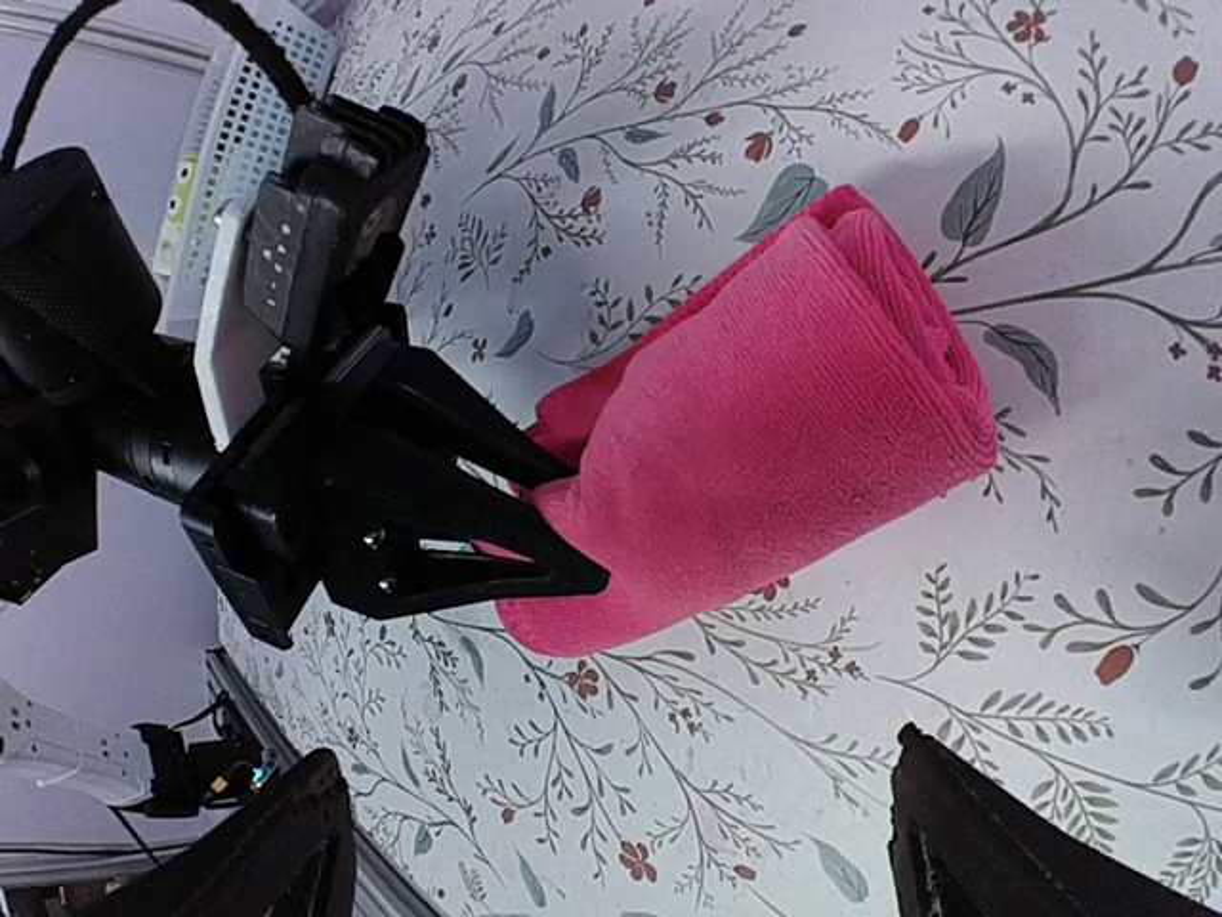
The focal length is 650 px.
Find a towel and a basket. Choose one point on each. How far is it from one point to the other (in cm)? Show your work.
Towel: at (804, 402), depth ≈ 12.7 cm
Basket: at (235, 142), depth ≈ 44.8 cm
Difference across the image ≈ 44.2 cm
Depth difference = 44.8 - 12.7 = 32.1 cm
Distance = √(difference across the image² + depth difference²) = √(44.2² + 32.1²) = 54.6 cm
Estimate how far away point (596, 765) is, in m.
0.227
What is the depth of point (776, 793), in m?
0.176
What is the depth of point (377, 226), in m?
0.128
